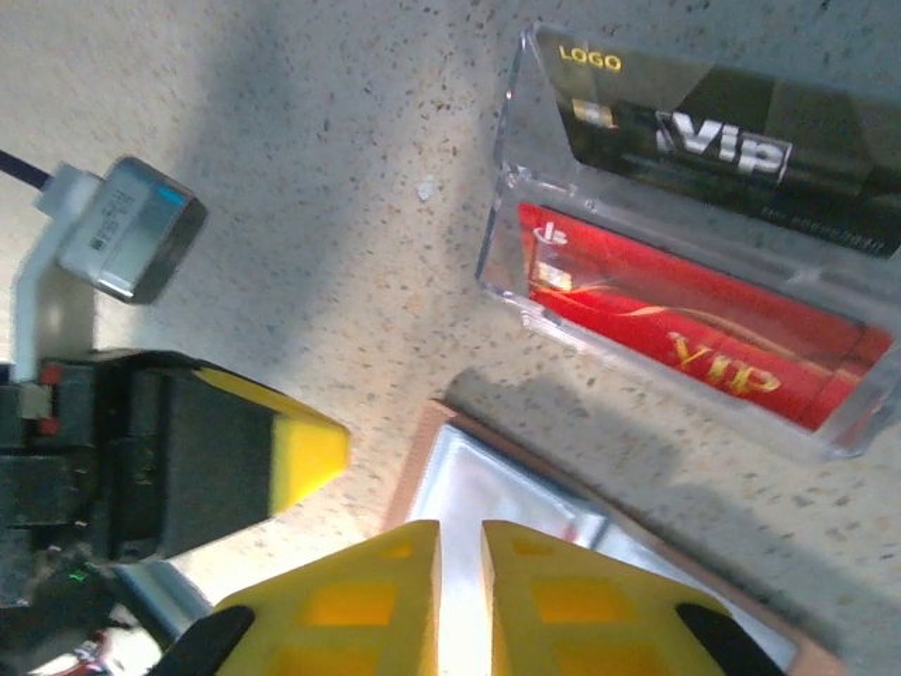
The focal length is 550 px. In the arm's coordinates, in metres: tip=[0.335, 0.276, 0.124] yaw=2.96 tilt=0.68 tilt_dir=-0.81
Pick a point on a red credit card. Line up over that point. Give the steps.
Red credit card: pixel (767, 348)
Where the gripper would land: (640, 421)
Error right in the picture ≈ 0.039 m
Error up in the picture ≈ 0.030 m
Picture right, in the arm's axes = (cos(yaw), sin(yaw)) = (cos(2.96), sin(2.96)) = (-0.984, 0.181)
Picture up, in the arm's axes = (-sin(yaw), cos(yaw)) = (-0.181, -0.984)
Move = error right · picture right + error up · picture up = 0.039 · (-0.984, 0.181) + 0.030 · (-0.181, -0.984) = (-0.044, -0.022) m
Goal = tip + move = (0.335, 0.276) + (-0.044, -0.022) = (0.291, 0.254) m
Distance to move = √((-0.044)² + (-0.022)²) = 0.049 m
Lined up before moving (within 0.02 m)? 0.049 ≥ 0.02, so no
